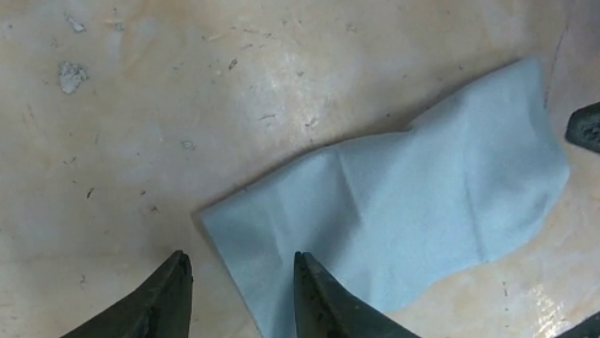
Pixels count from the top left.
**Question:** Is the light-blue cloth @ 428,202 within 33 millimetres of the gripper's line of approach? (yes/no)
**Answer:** No

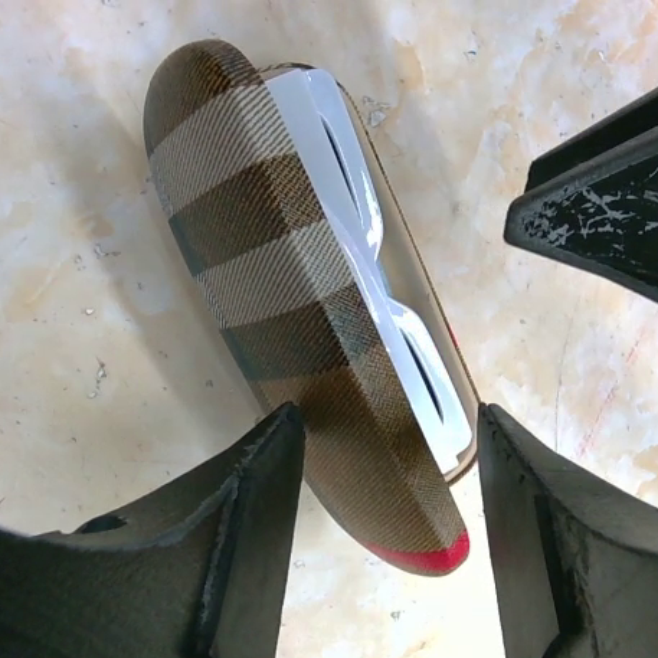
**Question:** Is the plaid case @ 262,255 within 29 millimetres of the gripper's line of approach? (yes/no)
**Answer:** No

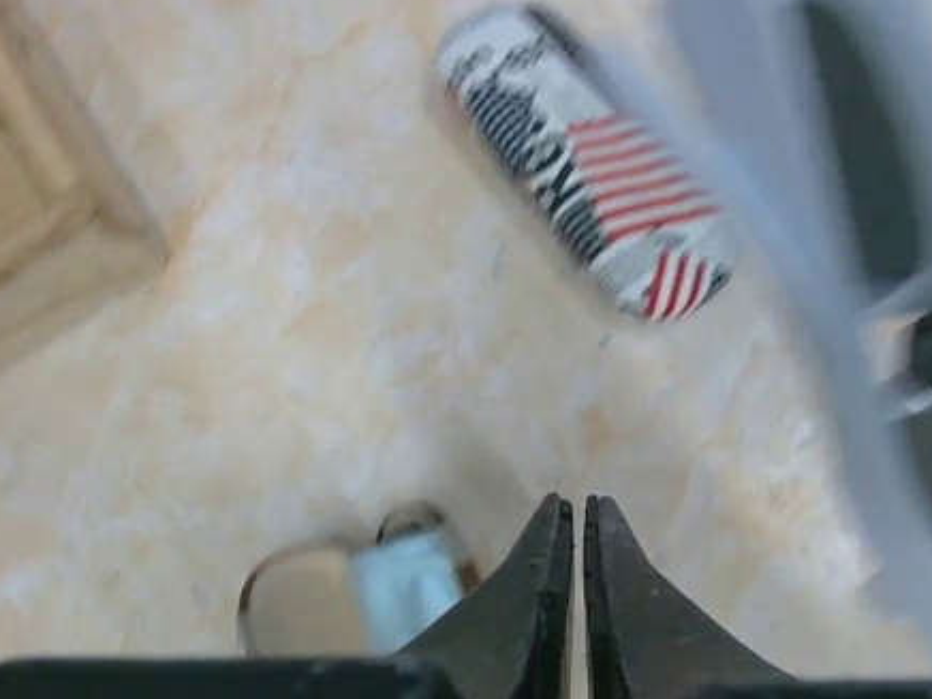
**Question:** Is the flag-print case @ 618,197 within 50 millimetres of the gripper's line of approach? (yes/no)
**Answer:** No

